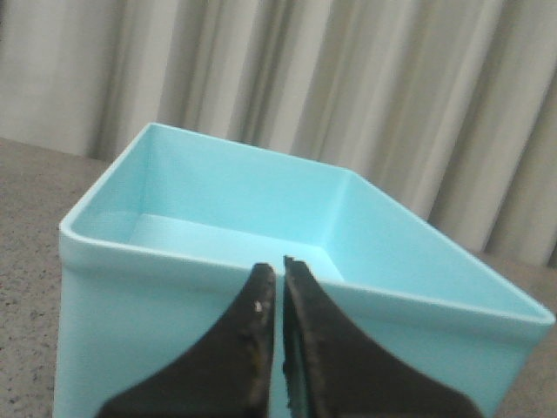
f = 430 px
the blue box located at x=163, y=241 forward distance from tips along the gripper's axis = 11 in
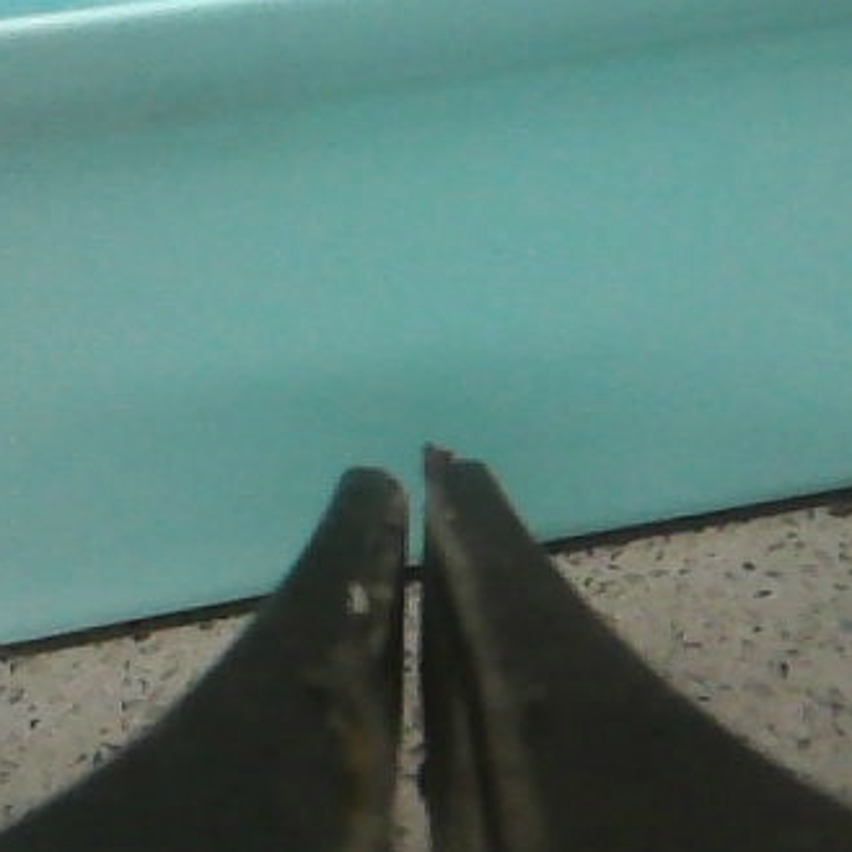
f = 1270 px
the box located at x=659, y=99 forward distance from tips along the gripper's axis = 3 in
